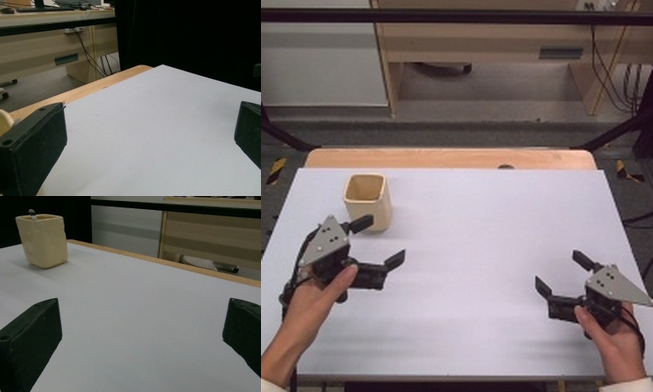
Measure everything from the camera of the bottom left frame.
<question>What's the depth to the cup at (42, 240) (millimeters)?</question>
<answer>378 millimeters.</answer>
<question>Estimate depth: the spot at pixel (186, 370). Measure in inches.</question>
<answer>7.5 inches.</answer>
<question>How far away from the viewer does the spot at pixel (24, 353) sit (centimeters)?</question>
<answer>6.2 centimeters.</answer>
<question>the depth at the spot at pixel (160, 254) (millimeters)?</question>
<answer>1575 millimeters.</answer>
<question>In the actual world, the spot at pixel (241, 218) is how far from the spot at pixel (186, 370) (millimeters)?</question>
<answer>1321 millimeters.</answer>
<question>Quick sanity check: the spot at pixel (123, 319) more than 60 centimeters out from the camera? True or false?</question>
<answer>False.</answer>
